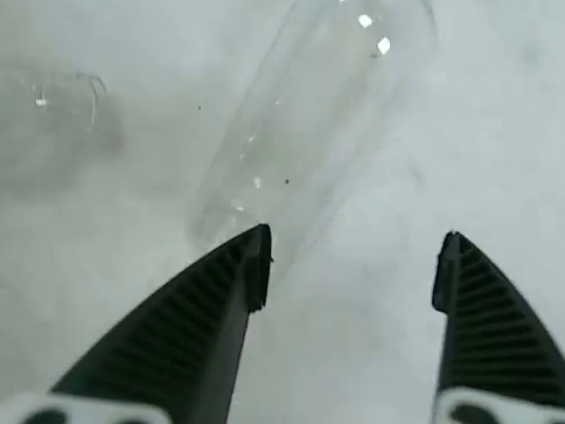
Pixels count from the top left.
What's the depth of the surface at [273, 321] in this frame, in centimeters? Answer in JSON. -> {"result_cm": 21.9}
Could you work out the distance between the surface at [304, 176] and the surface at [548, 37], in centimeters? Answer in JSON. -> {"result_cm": 9.1}
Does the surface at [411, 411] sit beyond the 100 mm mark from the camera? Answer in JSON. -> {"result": true}
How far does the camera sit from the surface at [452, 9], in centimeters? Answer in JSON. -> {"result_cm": 15.9}
